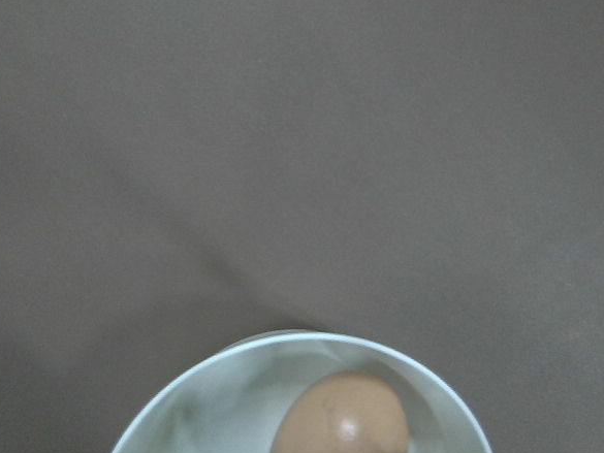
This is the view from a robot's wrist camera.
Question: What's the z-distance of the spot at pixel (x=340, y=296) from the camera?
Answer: Roughly 17.9 centimetres.

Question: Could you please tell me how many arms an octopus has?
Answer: An octopus has eight arms.

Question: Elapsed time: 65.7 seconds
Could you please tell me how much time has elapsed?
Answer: The elapsed time is 65.7 seconds.

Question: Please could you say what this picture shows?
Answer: The picture shows a brown egg in a white bowl, partly cut off by the bottom edge, against a plain grey surface.

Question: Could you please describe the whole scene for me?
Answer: A brown egg sits inside a white, round-rimmed bowl at the bottom edge of the picture. The rest of the view is a plain, dark grey surface with soft shadows on it.

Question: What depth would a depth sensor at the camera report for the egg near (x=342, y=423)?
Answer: It's roughly 14.5 centimetres from the lens.

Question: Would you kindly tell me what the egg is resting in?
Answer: A white bowl

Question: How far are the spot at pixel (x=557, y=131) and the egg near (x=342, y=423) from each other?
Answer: It comes to 13.6 centimetres.

